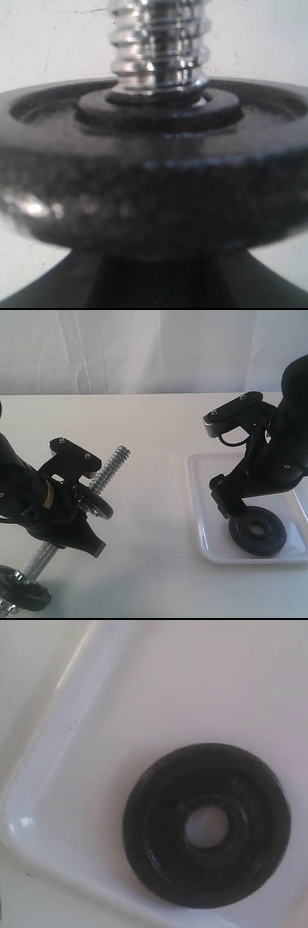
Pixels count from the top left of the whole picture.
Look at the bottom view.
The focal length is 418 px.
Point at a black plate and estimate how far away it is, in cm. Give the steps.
Position in the image: (159, 834)
Opposite edges: (129, 864), (281, 788)
Apparent span = √((281 − 129)² + (864 − 788)²) = 170 px
True span ≈ 9.5 cm
Depth = focal length × true span ÷ apparent span = 418 × 9.5 ÷ 170 = 23.4 cm
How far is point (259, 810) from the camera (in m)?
0.236
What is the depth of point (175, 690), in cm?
23.6
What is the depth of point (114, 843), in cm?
23.9
